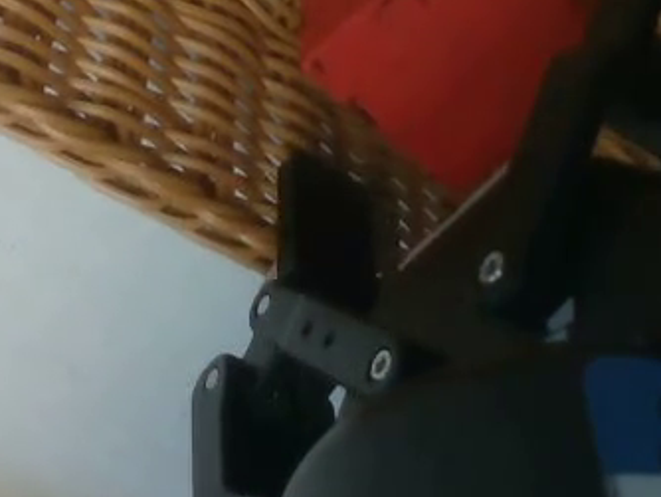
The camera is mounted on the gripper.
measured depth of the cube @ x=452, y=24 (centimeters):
22.8
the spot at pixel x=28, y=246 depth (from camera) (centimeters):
35.9
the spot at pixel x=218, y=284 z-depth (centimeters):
37.1
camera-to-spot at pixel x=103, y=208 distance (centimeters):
35.0
